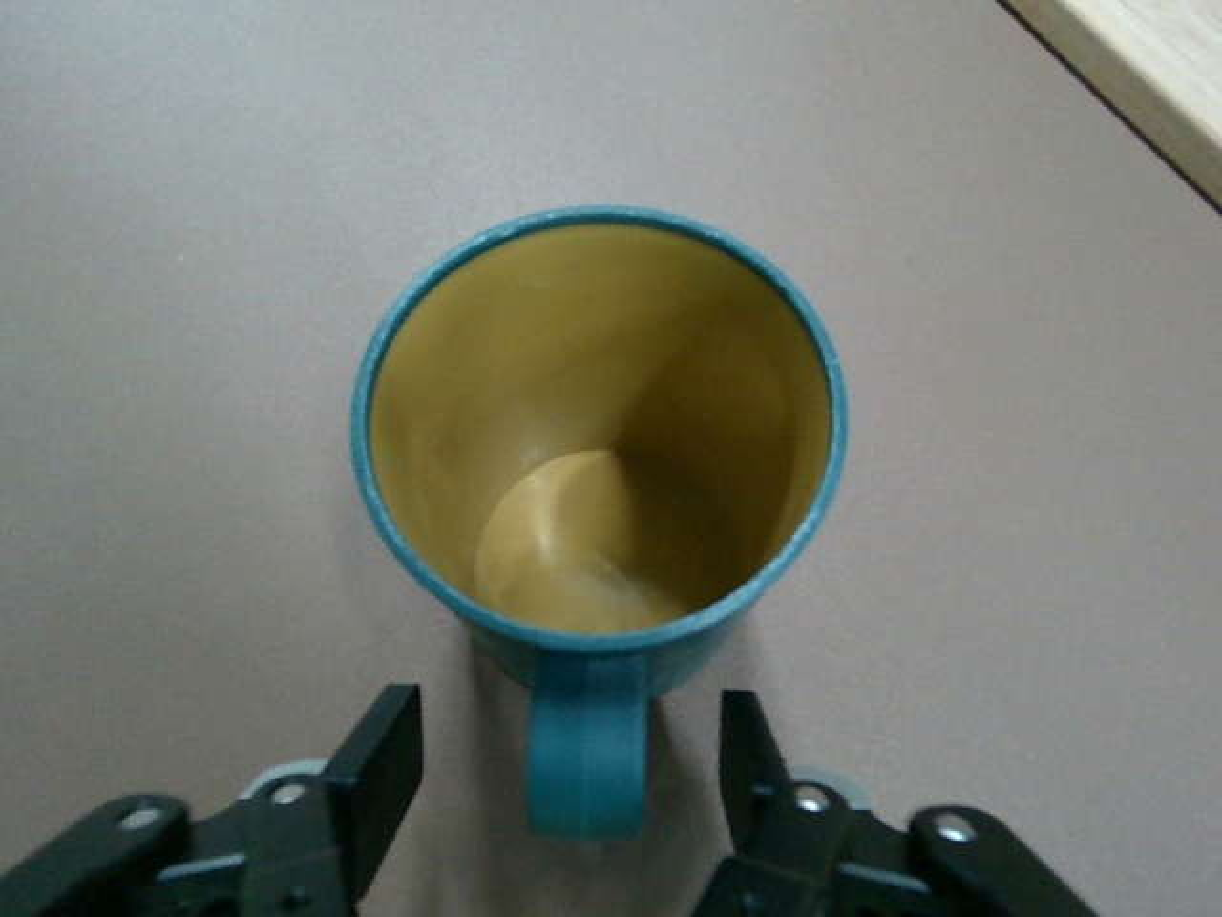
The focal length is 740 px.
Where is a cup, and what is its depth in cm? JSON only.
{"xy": [600, 428], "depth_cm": 20.9}
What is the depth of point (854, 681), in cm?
19.5
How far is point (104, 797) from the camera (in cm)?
17.9
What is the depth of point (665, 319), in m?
0.158
